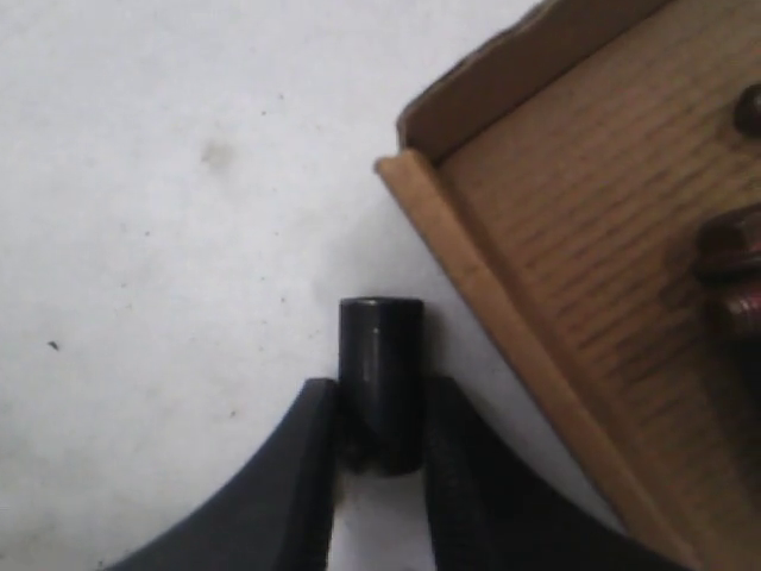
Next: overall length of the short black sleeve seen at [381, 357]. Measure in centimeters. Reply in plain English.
It measures roughly 3 cm.
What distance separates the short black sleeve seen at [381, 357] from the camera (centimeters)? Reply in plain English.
About 11 cm.
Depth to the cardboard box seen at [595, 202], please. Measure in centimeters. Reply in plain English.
Roughly 12 cm.
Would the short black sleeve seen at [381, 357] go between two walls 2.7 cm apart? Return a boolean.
True
